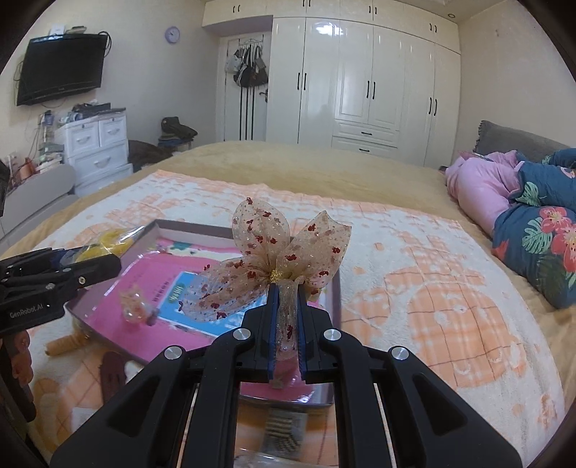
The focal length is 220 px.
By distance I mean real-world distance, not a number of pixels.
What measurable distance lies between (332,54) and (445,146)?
1.727 m

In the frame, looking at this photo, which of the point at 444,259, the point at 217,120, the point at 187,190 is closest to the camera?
the point at 444,259

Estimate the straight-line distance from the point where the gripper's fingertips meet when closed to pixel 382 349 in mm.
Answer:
148

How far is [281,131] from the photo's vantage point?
243.4 centimetres

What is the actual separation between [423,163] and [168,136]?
293.4 centimetres

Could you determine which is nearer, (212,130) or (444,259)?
(444,259)

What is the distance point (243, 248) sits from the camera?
14.2cm

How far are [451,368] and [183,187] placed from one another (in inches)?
27.49

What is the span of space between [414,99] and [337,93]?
3.012 feet

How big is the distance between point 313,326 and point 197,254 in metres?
0.276

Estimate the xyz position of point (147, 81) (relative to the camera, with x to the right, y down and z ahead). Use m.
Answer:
(-1.383, -1.558, 1.470)

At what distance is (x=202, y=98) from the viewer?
2468 mm

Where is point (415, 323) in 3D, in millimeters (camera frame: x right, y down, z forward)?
(160, 108, 224)

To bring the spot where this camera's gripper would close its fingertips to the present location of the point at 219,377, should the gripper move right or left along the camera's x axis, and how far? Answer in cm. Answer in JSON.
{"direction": "left", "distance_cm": 2.1}

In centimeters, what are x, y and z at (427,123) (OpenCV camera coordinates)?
(166.9, -133.7, 195.7)

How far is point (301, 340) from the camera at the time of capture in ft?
0.258

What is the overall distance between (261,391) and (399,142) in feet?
8.952

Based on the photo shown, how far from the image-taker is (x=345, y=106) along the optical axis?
2.143 metres

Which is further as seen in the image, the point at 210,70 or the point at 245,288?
the point at 210,70

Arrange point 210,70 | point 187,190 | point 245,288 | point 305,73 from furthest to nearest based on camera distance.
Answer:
point 210,70 > point 305,73 > point 187,190 > point 245,288

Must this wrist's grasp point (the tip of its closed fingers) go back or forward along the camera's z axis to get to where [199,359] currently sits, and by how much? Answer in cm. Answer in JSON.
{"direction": "back", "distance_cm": 6.0}

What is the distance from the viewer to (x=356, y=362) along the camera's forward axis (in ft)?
0.203

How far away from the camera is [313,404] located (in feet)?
0.408

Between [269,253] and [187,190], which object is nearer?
[269,253]

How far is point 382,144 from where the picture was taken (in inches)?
88.46

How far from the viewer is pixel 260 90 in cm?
261.1

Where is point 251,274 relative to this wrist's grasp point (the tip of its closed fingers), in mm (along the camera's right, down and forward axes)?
(-22, -13, 2)
